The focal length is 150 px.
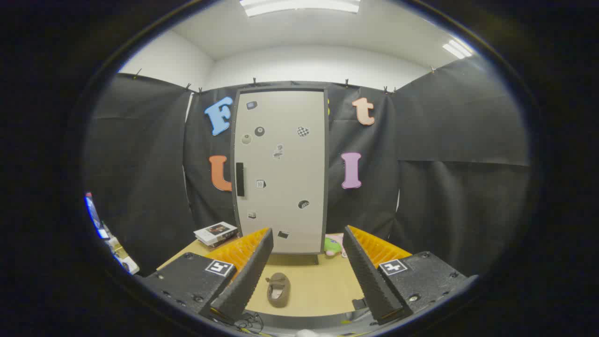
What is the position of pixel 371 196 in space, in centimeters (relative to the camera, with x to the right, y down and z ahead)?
(56.0, 25.5, 114.6)

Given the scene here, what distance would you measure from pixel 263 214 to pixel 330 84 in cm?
124.1

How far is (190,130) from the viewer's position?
1019 millimetres

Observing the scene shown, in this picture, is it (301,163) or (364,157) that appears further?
(364,157)

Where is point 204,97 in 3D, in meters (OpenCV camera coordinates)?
(-0.967, -0.810, 1.054)

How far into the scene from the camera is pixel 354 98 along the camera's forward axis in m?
1.10

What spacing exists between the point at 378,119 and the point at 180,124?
1734mm

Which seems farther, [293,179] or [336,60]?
[336,60]

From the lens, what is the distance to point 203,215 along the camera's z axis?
1.06m

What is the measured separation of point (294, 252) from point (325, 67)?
168.4 cm

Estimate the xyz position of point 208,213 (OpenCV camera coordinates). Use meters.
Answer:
(-0.835, 0.434, 1.073)

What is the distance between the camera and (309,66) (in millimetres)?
1105

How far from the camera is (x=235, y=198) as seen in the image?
2.003ft

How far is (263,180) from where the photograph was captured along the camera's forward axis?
610mm

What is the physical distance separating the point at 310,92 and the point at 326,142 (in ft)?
0.89

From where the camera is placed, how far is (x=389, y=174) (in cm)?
112.7

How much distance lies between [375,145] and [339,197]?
572mm

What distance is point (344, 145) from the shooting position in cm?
112.7

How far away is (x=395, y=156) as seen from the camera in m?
1.12

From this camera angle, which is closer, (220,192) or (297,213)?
(297,213)

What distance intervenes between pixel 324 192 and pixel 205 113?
1.30 metres
